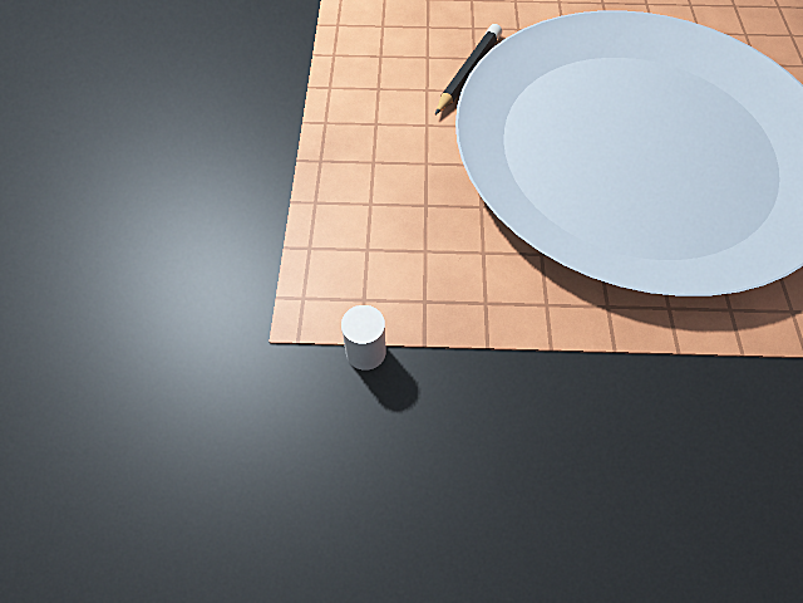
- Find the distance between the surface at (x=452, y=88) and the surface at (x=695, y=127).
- About 6.7in.
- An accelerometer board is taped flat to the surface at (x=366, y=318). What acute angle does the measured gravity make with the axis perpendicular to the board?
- About 0°.
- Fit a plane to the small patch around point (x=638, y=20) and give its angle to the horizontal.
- About 28°.
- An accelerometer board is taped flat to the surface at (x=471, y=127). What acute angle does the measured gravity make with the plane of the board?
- About 64°.
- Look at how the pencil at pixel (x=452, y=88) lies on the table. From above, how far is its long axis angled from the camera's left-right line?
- About 62°.
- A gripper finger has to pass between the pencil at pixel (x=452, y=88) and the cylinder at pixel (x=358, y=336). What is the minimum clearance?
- About 6.9in.
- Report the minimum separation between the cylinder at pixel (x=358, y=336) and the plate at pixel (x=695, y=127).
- About 3.9in.
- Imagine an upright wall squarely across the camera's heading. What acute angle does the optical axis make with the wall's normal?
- About 60°.
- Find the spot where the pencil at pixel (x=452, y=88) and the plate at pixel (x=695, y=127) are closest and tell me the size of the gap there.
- About 0.5in.
